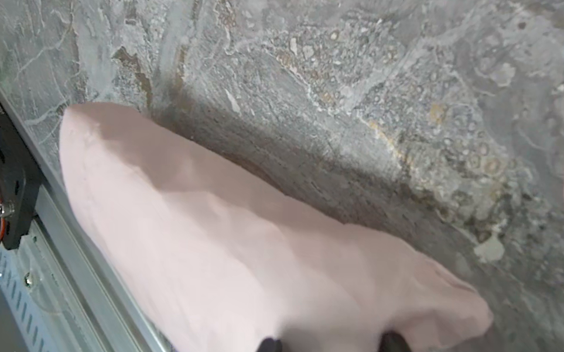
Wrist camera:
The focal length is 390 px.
Q: depth of the point at x=295, y=174 relative to the point at x=506, y=65, how much more
Report lengths in cm. Answer in a sentence.
A: Along the viewing axis, the point at x=295, y=174 lies beyond the point at x=506, y=65 by 5.4 centimetres.
Q: I need to know which is nearer the camera, the point at x=349, y=74 or the point at x=547, y=48. Answer in a sentence.
A: Between the point at x=349, y=74 and the point at x=547, y=48, the one closer to the camera is the point at x=547, y=48.
Q: camera to the point at x=125, y=66 distance pls
Report lengths in cm. Answer in a sentence.
A: From the look of it, the point at x=125, y=66 is 22.3 centimetres from the camera.
Q: how far away is the point at x=506, y=65 from the point at x=295, y=174
Report lengths in cm. Answer in a sentence.
A: A string stretched from the point at x=295, y=174 to the point at x=506, y=65 would measure 8.2 centimetres.
Q: Distance from the point at x=498, y=303 to the point at x=547, y=48? Report lengths in cm. Answer in a sentence.
A: A straight line from the point at x=547, y=48 to the point at x=498, y=303 would be 6.7 centimetres long.
